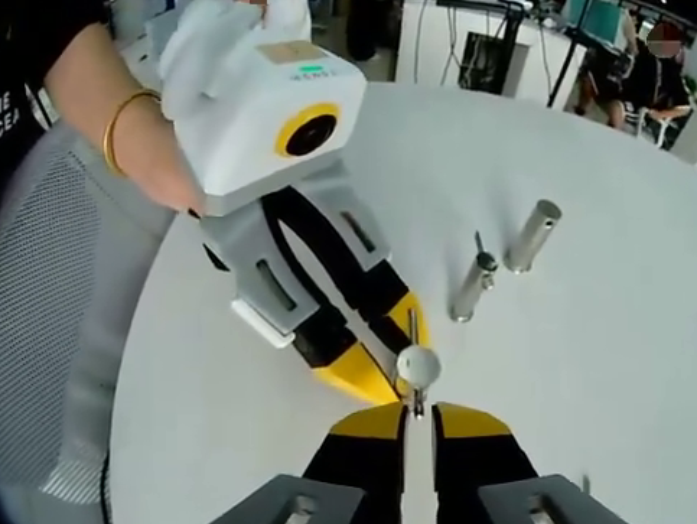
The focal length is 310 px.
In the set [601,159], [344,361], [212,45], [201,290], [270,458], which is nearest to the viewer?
[212,45]

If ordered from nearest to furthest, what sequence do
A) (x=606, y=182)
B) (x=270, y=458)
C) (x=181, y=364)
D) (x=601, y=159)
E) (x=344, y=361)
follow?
1. (x=344, y=361)
2. (x=270, y=458)
3. (x=181, y=364)
4. (x=606, y=182)
5. (x=601, y=159)

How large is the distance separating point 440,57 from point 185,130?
1984 millimetres

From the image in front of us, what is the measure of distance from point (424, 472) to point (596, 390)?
5.57 inches

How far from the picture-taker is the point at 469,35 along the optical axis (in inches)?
53.72

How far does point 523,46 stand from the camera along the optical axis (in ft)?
4.32

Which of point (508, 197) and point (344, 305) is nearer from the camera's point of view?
point (344, 305)

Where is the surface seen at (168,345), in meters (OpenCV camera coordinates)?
(-0.142, 0.062, 0.200)

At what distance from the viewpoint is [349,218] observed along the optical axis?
0.16 metres

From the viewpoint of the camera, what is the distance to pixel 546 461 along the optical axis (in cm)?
13.4

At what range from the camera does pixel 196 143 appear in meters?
0.10

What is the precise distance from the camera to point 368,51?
248.0 centimetres

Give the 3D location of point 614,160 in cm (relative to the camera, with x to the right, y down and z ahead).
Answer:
(40.6, -16.7, 32.4)

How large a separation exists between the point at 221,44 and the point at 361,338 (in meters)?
0.18

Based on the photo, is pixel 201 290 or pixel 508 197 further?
pixel 508 197

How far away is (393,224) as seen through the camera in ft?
0.84

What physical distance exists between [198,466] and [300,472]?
0.238 ft

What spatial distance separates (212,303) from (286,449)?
0.394ft

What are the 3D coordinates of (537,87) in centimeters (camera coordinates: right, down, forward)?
(114.8, -115.1, 144.5)

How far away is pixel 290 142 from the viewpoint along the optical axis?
0.10 meters

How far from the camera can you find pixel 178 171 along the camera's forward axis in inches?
4.94

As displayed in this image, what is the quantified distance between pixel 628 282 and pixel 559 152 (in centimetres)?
21.3
